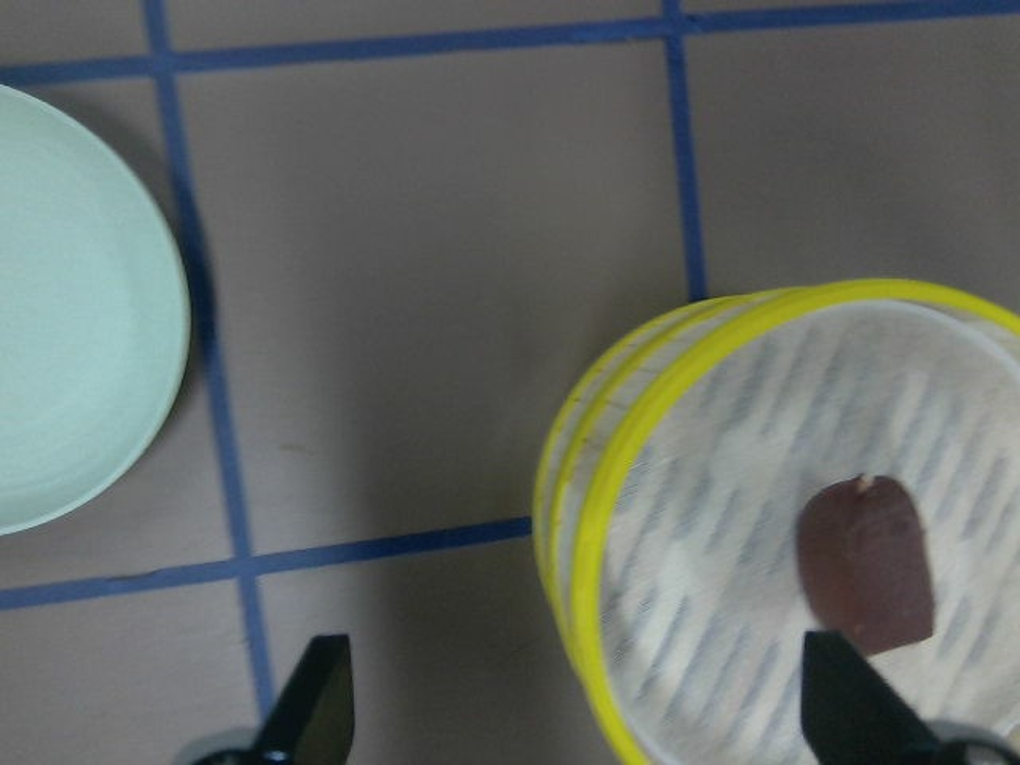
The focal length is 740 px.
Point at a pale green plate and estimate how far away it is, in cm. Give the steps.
Location: (93, 287)
Edge pixels: (94, 136), (94, 494)
Size in pixels = 494 - 136 = 358 px
True size ≈ 17.3 cm
Distance = focal length × true size / size in pixels = 740 × 17.3 / 358 = 35.8 cm
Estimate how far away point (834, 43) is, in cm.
38.3
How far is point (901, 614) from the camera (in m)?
0.303
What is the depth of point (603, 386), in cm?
33.4
